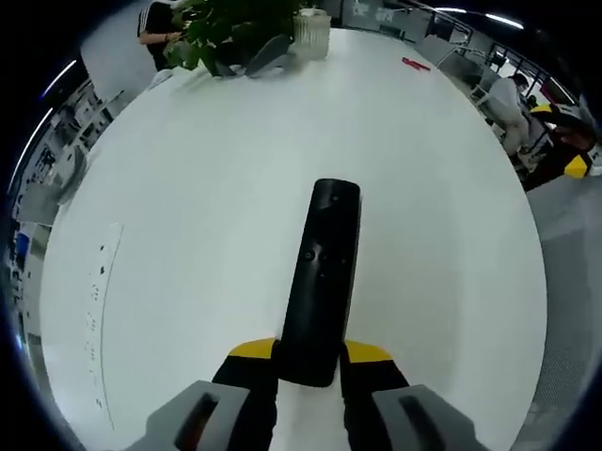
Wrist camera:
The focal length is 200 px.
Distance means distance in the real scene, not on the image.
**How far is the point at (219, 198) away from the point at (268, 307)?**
That's roughly 11 cm.

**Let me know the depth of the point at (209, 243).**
16 cm or so.

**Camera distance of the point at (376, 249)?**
The point at (376, 249) sits about 16 cm away.

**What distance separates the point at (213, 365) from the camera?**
About 12 cm.

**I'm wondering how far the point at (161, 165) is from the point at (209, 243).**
roughly 16 cm

